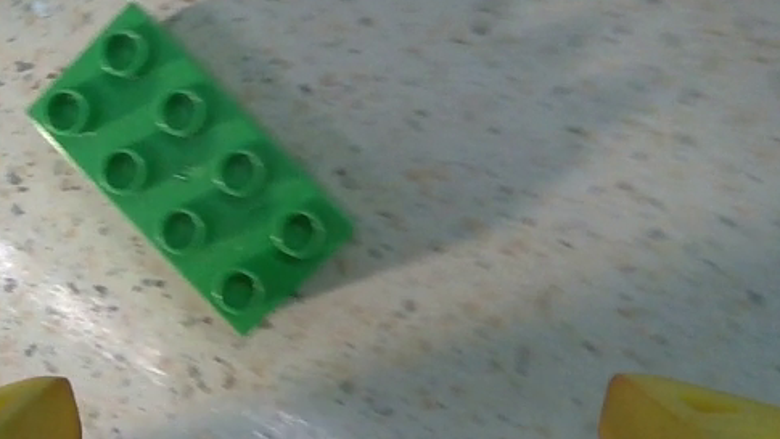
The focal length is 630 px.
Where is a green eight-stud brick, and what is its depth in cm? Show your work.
Position in the image: (190, 169)
Endpoints: (79, 56), (303, 282)
Span in the image = √((303 - 79)² + (282 - 56)²) = 318 px
Actual span ≈ 6.3 cm
Depth = focal length × actual span / span in the image = 630 × 6.3 / 318 = 12.5 cm
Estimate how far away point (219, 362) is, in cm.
14.3
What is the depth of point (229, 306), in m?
0.120
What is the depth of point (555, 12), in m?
0.138
